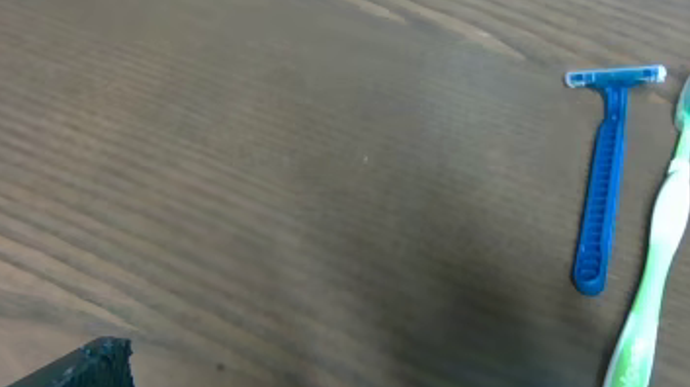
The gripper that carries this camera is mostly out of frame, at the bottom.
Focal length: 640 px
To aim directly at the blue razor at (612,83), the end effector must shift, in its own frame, down.
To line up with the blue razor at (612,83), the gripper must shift right.
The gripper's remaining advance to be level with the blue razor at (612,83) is 20.9 centimetres.
